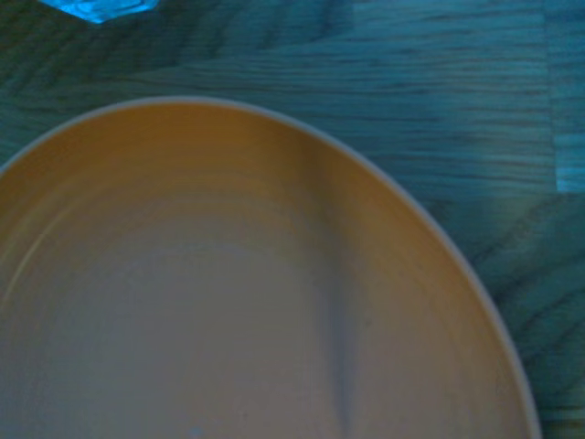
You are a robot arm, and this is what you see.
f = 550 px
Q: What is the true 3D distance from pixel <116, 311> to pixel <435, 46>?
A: 0.127 m
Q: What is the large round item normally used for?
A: Holding or serving food
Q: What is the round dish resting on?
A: The round dish is on a wood-grain surface.
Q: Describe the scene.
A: A round, orange-tan dish with a pale rim fills much of the view, cut off by the left and bottom edges. The surface around it has a wood grain and looks bluish-green. A small part of a shiny, bright blue object shows at the top left.
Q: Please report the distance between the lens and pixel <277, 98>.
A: 0.168 m
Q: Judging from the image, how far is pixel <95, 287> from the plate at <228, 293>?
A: 0.047 m
